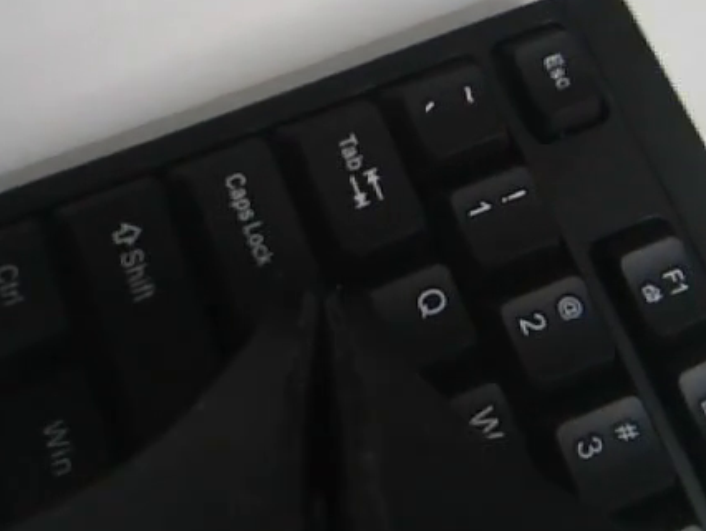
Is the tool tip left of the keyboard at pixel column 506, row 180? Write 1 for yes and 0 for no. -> 1
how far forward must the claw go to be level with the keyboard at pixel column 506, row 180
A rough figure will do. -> 2 centimetres.
